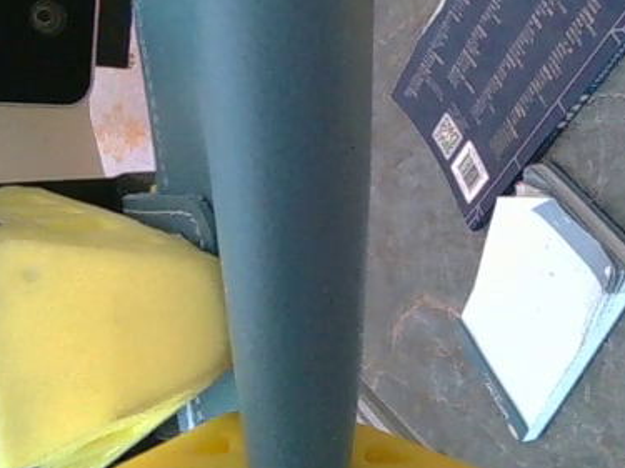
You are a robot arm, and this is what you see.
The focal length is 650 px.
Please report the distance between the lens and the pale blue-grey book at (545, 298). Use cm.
36.9
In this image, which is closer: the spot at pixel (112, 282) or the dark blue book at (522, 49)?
spot at pixel (112, 282)
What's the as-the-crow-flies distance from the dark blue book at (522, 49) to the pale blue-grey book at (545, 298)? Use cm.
14.6
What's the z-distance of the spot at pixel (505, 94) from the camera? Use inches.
15.7
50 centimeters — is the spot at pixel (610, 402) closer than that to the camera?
yes
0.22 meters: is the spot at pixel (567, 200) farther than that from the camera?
yes
